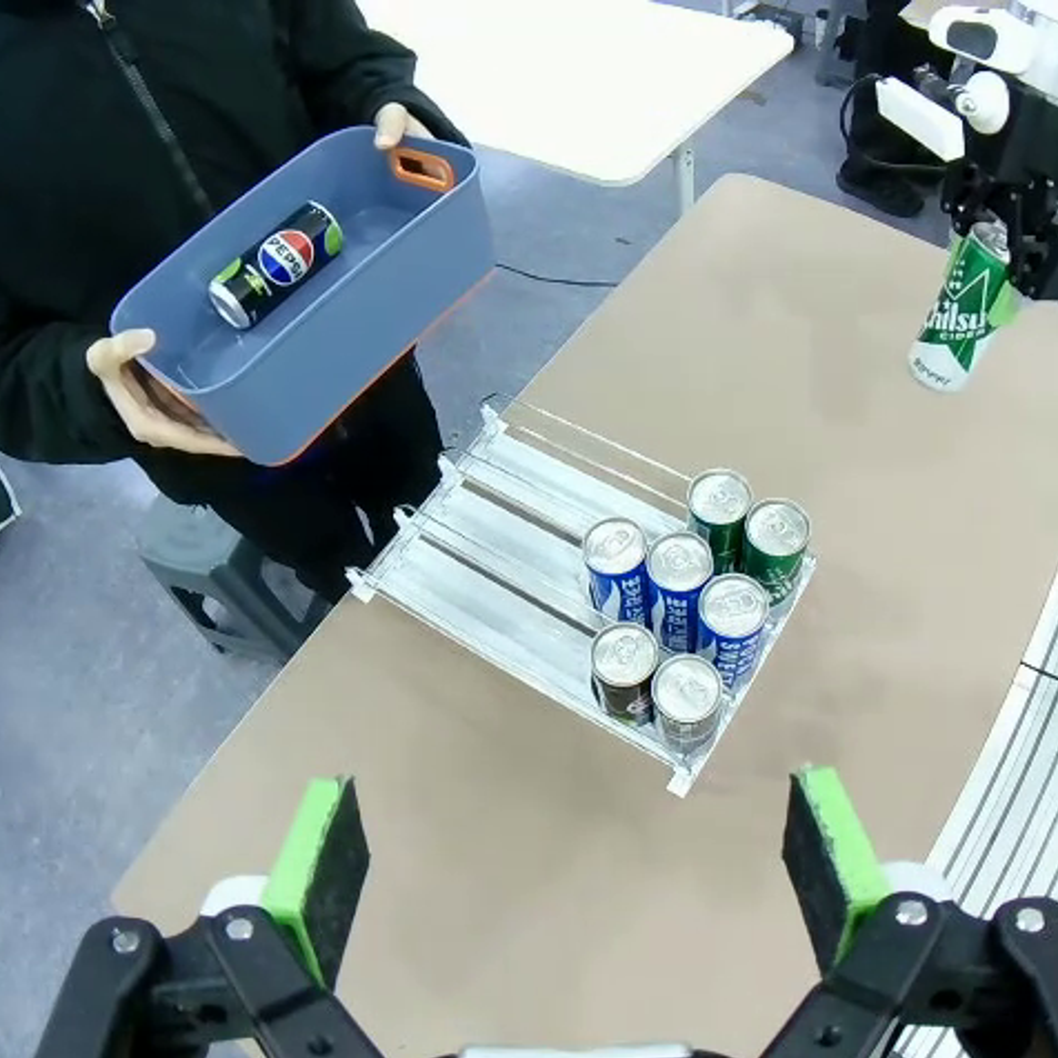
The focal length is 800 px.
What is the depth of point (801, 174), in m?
2.374
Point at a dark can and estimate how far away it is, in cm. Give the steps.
Pixel: (625, 650)
Edges: (592, 673), (654, 673)
Size in the image = 654 - 592 = 62 px
Actual size ≈ 4.6 cm
Depth = focal length × actual size / size in the image = 800 × 4.6 / 62 = 59.4 cm
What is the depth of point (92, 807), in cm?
159.1
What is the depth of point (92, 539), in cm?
198.4
